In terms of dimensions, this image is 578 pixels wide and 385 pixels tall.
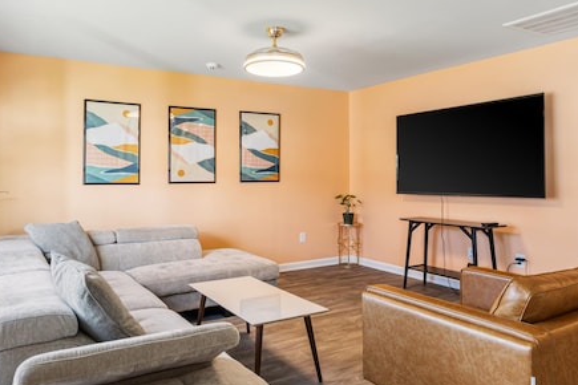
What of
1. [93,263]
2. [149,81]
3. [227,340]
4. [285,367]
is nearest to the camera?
[227,340]

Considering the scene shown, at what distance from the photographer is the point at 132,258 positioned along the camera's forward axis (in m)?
3.83

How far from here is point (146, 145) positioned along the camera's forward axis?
4.49m

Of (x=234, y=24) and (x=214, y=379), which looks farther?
(x=234, y=24)

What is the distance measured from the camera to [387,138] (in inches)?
219

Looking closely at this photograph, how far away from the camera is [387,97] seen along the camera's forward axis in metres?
5.53

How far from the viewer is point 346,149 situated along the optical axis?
20.0 ft

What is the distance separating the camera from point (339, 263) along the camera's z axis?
6000 millimetres

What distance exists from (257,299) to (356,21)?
2197mm

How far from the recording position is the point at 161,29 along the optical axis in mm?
3312

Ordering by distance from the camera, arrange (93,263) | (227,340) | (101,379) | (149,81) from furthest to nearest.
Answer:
(149,81), (93,263), (227,340), (101,379)

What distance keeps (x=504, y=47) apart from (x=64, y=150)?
429cm

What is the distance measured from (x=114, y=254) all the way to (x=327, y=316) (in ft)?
6.53

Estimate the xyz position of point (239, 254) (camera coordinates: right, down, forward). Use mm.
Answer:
(-500, 616, 4240)

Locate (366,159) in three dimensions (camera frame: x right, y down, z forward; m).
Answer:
(1.02, -0.44, 5.88)

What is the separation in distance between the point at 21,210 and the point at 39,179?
0.33 m

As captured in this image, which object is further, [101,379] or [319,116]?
[319,116]

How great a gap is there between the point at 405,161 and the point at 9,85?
423cm

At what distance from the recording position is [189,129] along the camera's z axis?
4.75m

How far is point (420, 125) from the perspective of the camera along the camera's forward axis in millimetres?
4911

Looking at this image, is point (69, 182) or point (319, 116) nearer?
point (69, 182)

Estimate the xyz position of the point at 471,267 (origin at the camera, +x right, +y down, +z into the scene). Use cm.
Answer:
(108, 45, 269)

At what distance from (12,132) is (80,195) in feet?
2.81
